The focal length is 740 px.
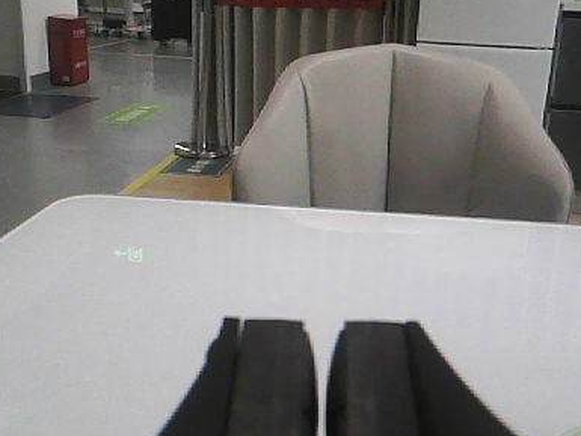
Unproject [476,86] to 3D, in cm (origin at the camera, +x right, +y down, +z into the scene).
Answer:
(28.6, -20.2, 112.3)

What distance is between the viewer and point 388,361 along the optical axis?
0.325ft

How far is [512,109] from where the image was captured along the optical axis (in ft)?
3.593

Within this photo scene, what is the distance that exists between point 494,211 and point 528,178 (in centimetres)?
7.3

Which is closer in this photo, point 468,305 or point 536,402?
point 536,402

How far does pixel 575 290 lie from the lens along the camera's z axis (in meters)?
0.679

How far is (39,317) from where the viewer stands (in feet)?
2.000

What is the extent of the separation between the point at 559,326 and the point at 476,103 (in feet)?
1.895

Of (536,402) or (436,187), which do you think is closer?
(536,402)

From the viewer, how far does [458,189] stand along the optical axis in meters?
1.128

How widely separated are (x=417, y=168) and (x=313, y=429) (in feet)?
3.570

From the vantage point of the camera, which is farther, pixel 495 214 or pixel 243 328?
pixel 495 214

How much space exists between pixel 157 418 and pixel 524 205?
0.735 meters

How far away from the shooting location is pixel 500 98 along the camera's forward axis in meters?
1.107

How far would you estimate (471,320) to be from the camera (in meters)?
0.615

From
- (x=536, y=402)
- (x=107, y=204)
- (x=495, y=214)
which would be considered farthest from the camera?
(x=495, y=214)

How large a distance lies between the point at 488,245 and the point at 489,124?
366mm

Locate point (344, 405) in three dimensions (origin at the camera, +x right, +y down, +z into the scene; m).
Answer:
(0.007, 0.023, 0.091)

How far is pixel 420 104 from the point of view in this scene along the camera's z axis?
1.146 meters

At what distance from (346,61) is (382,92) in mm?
76

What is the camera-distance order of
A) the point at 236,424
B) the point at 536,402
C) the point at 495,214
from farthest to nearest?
1. the point at 495,214
2. the point at 536,402
3. the point at 236,424

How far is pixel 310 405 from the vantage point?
0.090 metres

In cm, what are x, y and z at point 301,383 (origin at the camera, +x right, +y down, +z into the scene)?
(0.1, 2.1, 9.3)
